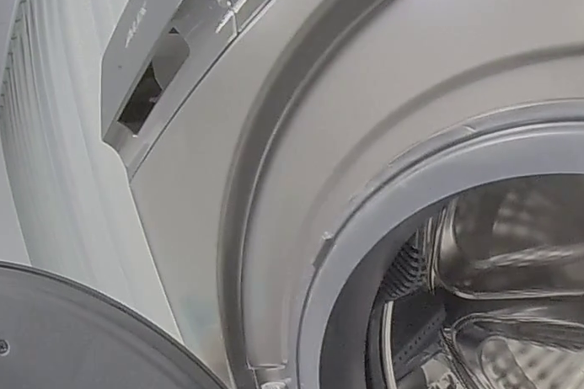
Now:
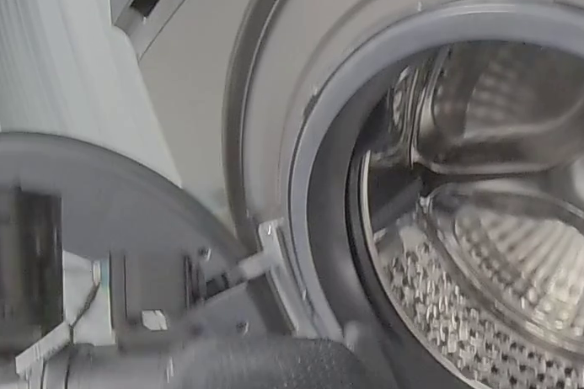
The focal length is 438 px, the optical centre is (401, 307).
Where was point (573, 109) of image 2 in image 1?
out of view
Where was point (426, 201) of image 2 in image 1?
[450, 332]
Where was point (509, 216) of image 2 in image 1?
[541, 345]
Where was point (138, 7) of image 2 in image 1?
[128, 121]
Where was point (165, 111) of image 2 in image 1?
[157, 240]
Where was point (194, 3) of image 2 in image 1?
[185, 120]
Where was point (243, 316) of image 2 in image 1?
out of view
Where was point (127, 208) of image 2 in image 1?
[103, 363]
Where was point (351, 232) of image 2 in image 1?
[372, 388]
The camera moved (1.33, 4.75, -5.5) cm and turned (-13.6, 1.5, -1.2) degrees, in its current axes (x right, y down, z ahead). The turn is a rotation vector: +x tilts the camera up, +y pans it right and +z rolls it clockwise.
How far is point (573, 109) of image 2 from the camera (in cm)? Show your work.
Same point in image 1: out of view, so can't triangulate
Depth ~ 42.5 cm
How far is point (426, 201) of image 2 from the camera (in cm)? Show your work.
Same point in image 1: (450, 332)
Lens distortion: small
Corrected for the turn = (450, 332) rotated by (13.6, -1.5, 1.2) degrees = (440, 228)
Parallax in y = 228 - 201 = 27 px
Pixels from centre = 228 - 307 = -79 px
Depth = (focal length * move down - pixels from centre * move ahead) / parallax = (438 * 4.75 - (-79) * (-5.5)) / 27 = (2080.5 - 434.5) / 27 = 1646 / 27 = 61.0 cm
